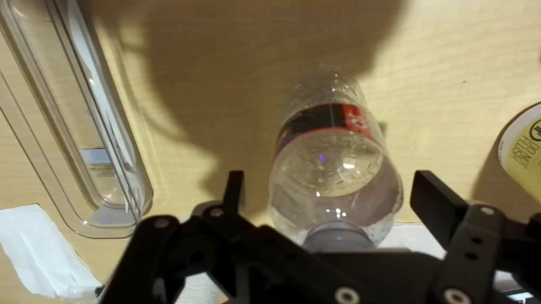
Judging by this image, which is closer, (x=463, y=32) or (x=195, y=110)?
(x=463, y=32)

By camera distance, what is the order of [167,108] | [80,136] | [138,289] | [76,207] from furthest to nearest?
[76,207] > [80,136] > [167,108] > [138,289]

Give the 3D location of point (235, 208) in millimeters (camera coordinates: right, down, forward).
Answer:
(-15, 22, 123)

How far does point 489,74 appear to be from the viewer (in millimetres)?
264

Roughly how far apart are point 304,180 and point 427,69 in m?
0.183

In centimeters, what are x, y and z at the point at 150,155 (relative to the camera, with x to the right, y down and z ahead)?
(-13.4, 0.3, 33.9)

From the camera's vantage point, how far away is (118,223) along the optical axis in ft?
1.129

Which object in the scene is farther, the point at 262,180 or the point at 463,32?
the point at 262,180

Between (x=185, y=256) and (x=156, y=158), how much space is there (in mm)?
250

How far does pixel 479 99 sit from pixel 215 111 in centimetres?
24.2

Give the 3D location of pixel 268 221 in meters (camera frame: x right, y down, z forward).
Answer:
(-0.005, 0.081, 0.369)

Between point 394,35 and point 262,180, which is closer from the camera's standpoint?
point 394,35

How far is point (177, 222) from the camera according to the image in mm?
109

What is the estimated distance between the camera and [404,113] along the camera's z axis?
289 mm

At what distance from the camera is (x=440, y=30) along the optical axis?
0.824 feet

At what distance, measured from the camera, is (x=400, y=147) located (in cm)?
30.7

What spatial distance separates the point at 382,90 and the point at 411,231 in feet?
0.579

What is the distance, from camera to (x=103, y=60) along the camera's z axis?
0.288 meters

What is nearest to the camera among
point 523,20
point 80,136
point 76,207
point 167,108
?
point 523,20

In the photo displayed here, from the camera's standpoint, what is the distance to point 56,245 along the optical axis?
42.4 centimetres

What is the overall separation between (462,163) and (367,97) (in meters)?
0.121

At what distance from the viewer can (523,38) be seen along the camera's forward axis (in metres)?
0.249

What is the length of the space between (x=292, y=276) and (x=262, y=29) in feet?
0.757
